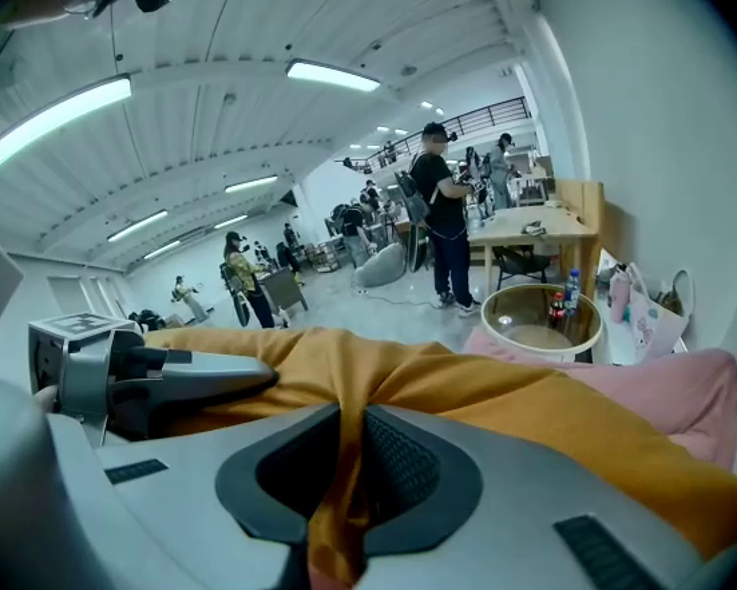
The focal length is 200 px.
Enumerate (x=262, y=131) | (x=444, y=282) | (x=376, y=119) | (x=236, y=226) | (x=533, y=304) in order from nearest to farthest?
(x=533, y=304) < (x=444, y=282) < (x=262, y=131) < (x=376, y=119) < (x=236, y=226)

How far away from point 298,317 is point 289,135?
9.992ft

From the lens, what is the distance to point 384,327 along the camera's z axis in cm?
199.0

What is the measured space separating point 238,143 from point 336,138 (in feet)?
6.510

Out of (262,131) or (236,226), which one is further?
(236,226)

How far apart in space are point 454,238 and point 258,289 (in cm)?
239.6

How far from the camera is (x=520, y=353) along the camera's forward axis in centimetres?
50.4

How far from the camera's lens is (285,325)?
2670mm

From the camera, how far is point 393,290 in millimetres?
2683

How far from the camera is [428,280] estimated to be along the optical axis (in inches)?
104.83

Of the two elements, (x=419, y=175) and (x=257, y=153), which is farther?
(x=257, y=153)

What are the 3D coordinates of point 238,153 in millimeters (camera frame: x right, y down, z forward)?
(-2060, -2326, 2551)

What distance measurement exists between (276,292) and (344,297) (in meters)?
0.990

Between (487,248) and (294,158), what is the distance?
4211mm

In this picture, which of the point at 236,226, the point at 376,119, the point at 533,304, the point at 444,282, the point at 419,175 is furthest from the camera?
the point at 236,226

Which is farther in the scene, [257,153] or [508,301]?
[257,153]

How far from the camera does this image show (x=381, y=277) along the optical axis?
2.944 m

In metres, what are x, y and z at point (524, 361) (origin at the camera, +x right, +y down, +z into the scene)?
(0.439, 0.181, 0.472)

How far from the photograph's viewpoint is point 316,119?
8.554 feet

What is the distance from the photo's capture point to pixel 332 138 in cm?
349.5

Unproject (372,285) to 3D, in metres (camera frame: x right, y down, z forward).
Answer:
(0.060, -0.140, 3.015)

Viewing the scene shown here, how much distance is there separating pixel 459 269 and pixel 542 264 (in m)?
0.657

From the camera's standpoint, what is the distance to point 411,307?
2.170 m
